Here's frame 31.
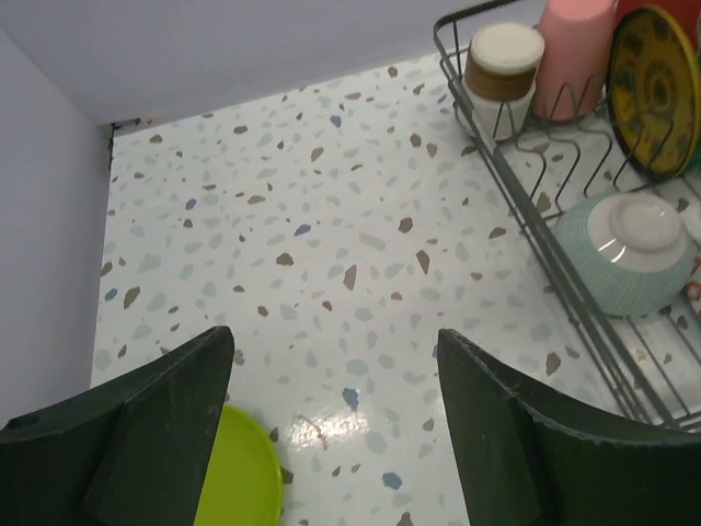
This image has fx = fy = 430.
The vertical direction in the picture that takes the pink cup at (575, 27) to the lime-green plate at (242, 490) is down.
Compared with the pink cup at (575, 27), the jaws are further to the left in the image.
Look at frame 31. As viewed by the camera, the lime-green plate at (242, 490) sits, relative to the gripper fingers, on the left.
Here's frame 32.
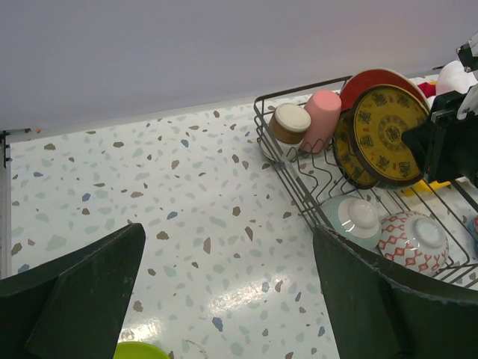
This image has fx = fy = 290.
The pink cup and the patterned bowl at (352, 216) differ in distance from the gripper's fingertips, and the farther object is the pink cup.
